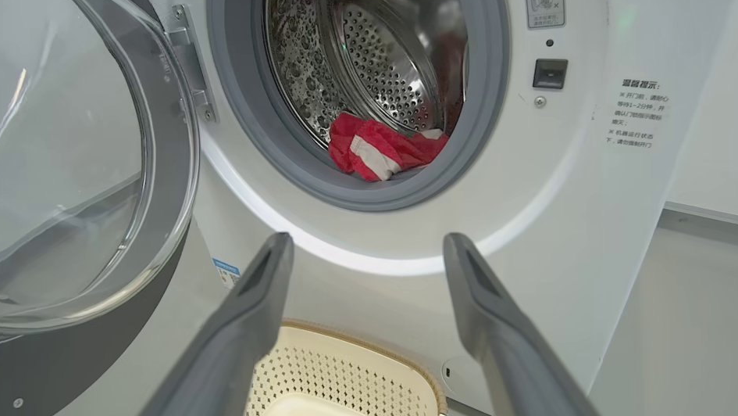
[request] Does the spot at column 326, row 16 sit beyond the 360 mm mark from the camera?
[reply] yes
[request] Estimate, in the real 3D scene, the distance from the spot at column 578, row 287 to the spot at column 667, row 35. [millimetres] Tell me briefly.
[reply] roughly 206 mm
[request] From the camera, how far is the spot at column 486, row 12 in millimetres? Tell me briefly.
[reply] 274 mm, roughly.
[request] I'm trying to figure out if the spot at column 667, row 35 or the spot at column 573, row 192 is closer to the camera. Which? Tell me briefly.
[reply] Closer: the spot at column 667, row 35
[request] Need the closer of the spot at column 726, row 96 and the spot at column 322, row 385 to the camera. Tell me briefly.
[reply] Should be the spot at column 322, row 385.
